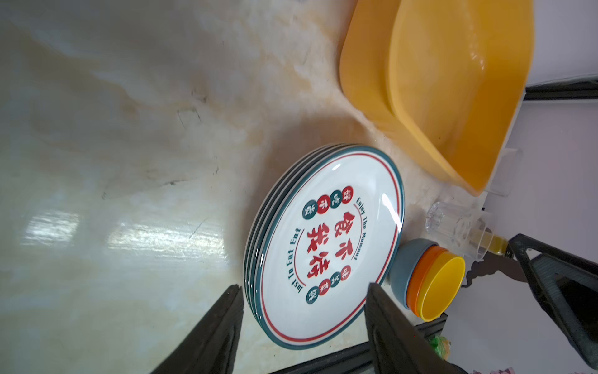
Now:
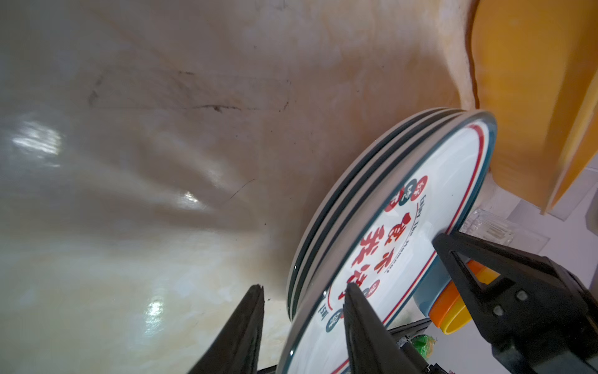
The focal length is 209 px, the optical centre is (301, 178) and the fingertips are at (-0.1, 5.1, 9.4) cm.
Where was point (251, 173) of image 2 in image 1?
[204, 215]
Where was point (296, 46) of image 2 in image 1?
[215, 138]
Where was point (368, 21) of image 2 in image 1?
[259, 110]
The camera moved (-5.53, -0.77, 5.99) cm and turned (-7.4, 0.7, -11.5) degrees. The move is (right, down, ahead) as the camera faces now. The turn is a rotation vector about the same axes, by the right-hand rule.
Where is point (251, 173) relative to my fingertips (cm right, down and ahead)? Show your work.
Match in image 1: (204, 215)
Lens distortion: small
Corrected for the turn = (204, 215) rotated by (7.4, -0.7, 11.5) degrees = (199, 168)
Disparity in x = 199 - 251 = -52 px
Pixels from centre = 199 - 301 = -102 px
Depth = (focal length * move right - pixels from centre * move ahead) / disparity = (209 * (-5.53) - (-102) * 5.99) / (-52) = (-1155.77 - (-610.98)) / (-52) = -544.79 / (-52) = 10.5 cm
Right of the camera = (x - centre x) * depth / focal length = (251 - 301) * 10.5 / 209 = -2.5 cm
Down from the camera = (y - centre y) * depth / focal length = (173 - 178) * 10.5 / 209 = -0.3 cm
Offset = (right, down, depth) - fingertips = (-2.5, -0.3, 10.5) - (-0.1, 5.1, 9.4) = (-2.4, -5.4, 1.1) cm
Between the fingers? no
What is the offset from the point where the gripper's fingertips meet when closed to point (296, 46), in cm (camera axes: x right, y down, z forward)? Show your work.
Match in image 1: (215, 138)
Lens distortion: small
Corrected for the turn = (215, 138) rotated by (7.4, -0.7, 11.5) degrees = (221, 91)
Disparity in x = 221 - 296 = -75 px
Pixels from centre = 221 - 301 = -80 px
Depth = (focal length * move right - pixels from centre * move ahead) / disparity = (209 * (-5.53) - (-80) * 5.99) / (-75) = (-1155.77 - (-479.2)) / (-75) = -676.57 / (-75) = 9.0 cm
Right of the camera: about -0.2 cm
Down from the camera: about -5.3 cm
Offset = (right, down, depth) - fingertips = (-0.2, -5.3, 9.0) - (-0.1, 5.1, 9.4) = (-0.1, -10.4, -0.4) cm
Between the fingers? no
